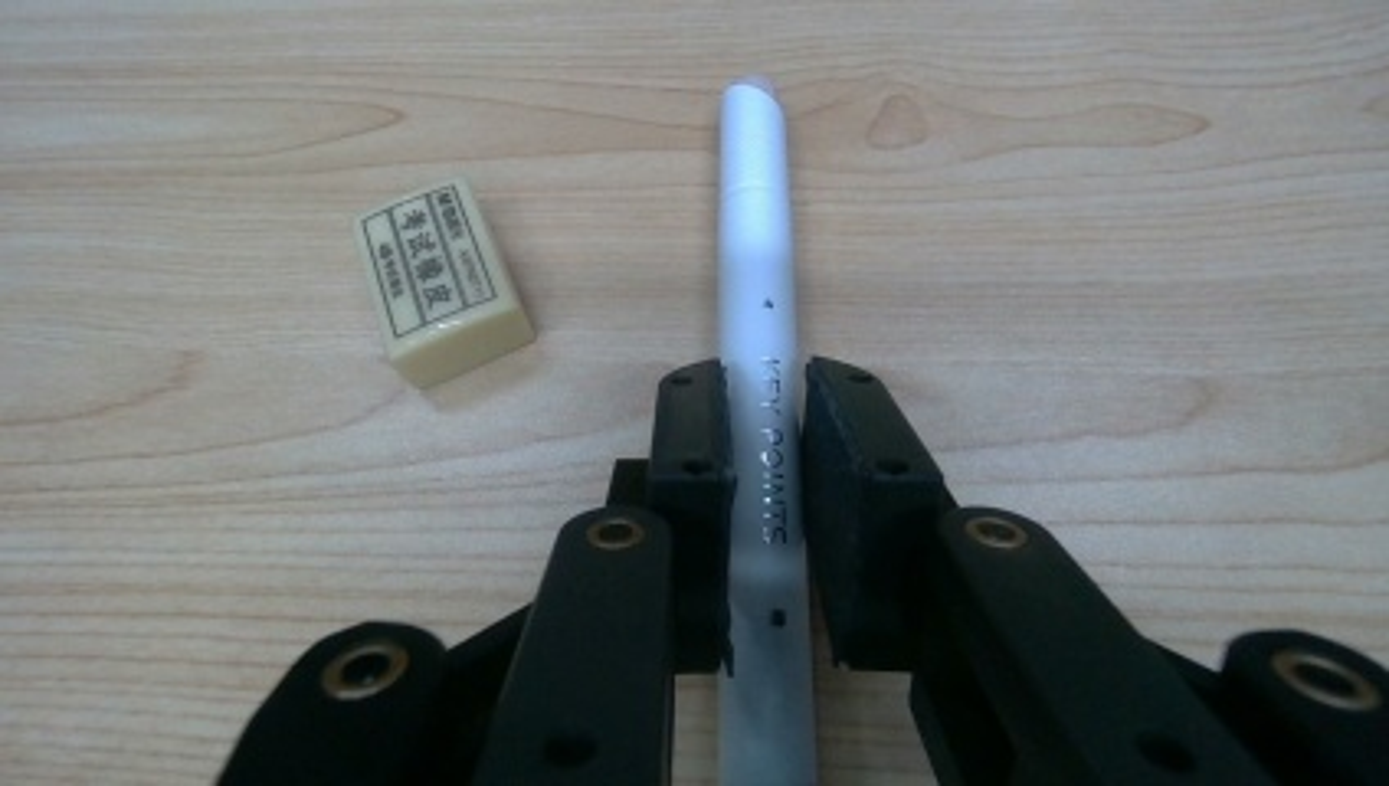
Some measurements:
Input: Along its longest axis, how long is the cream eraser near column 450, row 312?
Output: My estimate is 3.3 cm.
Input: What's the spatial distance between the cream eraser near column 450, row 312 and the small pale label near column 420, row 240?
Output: 1.6 cm
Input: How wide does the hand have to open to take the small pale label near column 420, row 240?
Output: 1.8 cm wide.
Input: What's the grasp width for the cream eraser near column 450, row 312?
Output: My estimate is 2.1 cm.
